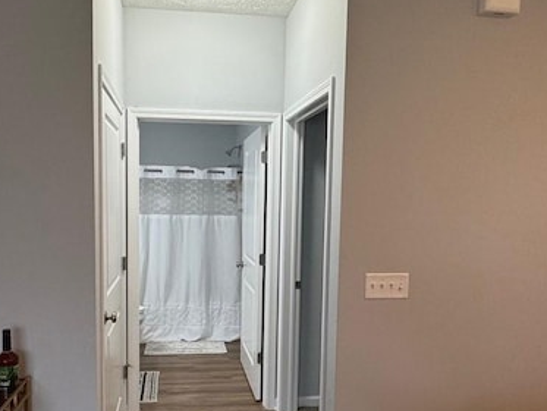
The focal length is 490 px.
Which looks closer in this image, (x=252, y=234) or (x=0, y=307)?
(x=0, y=307)

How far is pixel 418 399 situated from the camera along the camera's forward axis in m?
2.25

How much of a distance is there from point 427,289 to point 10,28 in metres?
2.06

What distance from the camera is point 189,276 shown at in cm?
492

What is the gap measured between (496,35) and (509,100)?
0.29 meters

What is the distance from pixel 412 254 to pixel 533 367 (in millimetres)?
820

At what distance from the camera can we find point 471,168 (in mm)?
2288

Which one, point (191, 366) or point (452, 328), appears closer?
point (452, 328)

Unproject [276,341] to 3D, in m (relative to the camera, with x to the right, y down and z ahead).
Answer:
(0.02, 0.93, 3.30)

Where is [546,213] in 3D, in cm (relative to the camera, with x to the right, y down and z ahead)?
(125, 5, 236)

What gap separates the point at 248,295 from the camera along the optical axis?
3970 millimetres

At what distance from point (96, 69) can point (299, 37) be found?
4.34ft

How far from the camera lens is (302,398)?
3.45 metres

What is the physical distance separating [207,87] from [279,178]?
74 cm

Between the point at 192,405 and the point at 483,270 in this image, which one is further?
the point at 192,405

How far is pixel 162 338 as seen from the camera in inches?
191

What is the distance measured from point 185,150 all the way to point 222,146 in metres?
0.39

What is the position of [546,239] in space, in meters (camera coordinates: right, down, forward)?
(1.25, 0.17, 2.37)

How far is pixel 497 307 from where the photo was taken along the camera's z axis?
7.63ft

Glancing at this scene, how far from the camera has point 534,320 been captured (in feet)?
7.76

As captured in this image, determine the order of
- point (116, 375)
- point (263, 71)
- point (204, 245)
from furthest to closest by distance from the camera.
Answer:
point (204, 245), point (263, 71), point (116, 375)

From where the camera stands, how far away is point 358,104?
2171 millimetres

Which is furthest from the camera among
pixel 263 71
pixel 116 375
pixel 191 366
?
pixel 191 366
